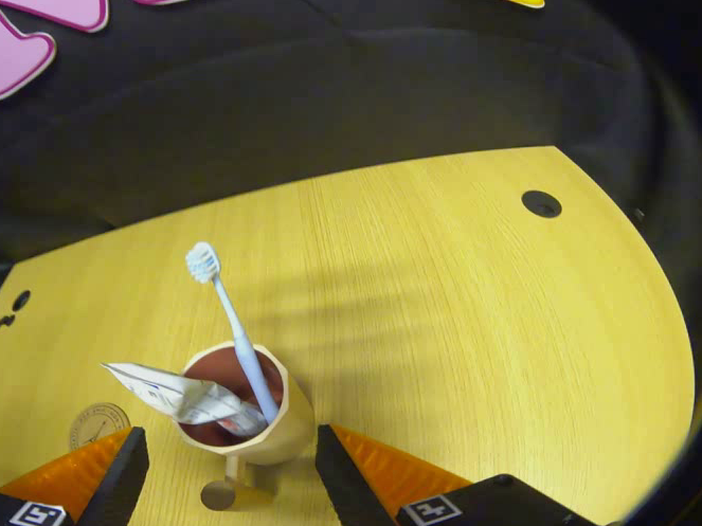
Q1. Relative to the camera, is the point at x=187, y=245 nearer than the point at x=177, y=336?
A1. no

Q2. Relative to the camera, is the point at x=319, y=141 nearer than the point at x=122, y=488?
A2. no

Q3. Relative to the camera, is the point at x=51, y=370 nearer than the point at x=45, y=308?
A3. yes

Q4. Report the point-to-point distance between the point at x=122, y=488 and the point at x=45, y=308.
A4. 0.501 meters

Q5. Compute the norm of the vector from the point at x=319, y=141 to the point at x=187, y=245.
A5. 0.233 meters

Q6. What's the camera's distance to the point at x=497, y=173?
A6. 0.428 meters

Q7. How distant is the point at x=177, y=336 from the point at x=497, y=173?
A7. 0.465 meters

